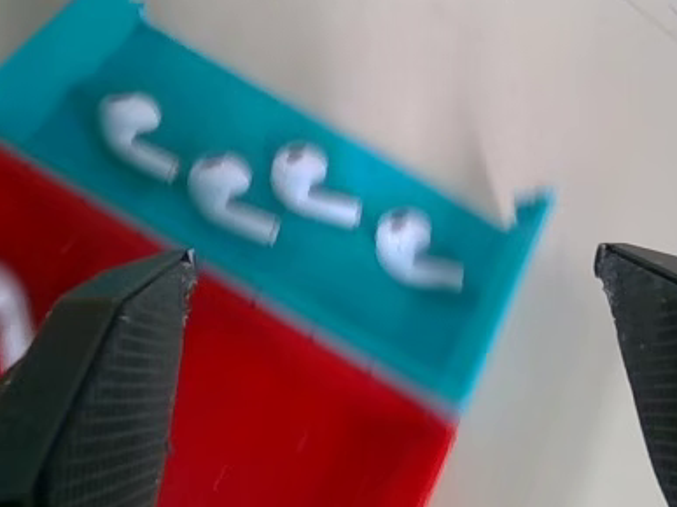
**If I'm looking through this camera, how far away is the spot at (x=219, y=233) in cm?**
20.9

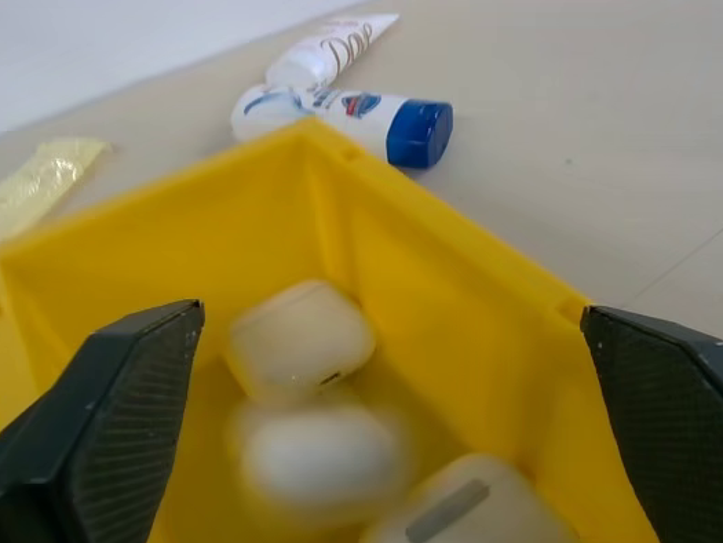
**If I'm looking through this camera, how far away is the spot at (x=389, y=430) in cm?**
17.7

